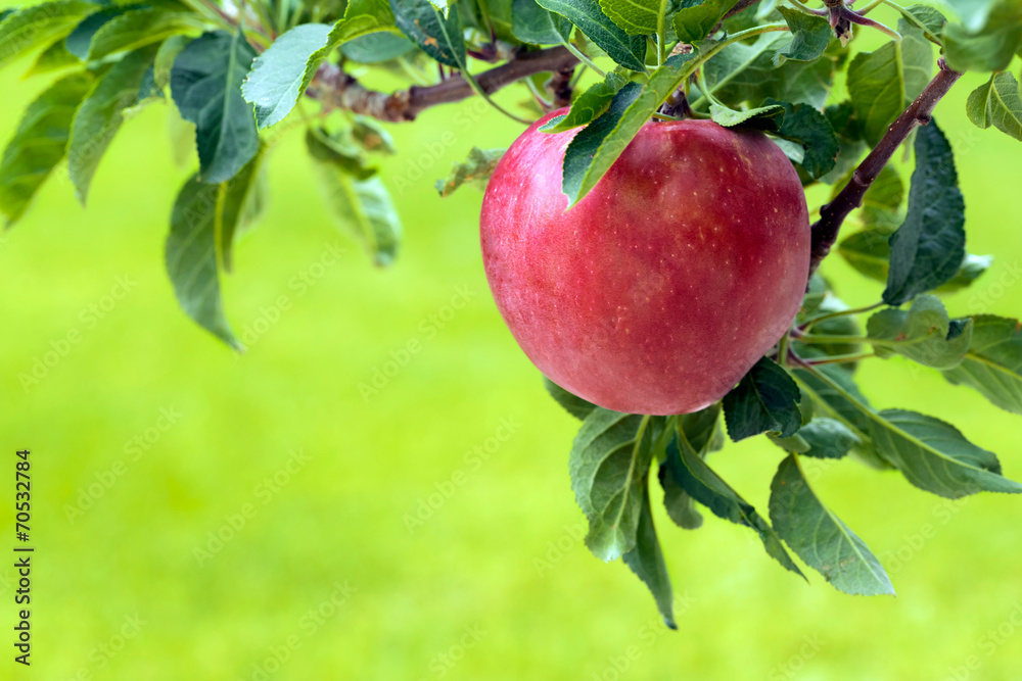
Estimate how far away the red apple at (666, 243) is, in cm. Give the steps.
Opposite edges: (481, 259), (809, 259)
Physical span ≈ 7.3 cm
Apparent span = 809 - 481 = 328 px
Focal length ≈ 6250 px
Distance from the camera = focal length * physical span / apparent span = 6250 * 7.3 / 328 = 139.1 cm
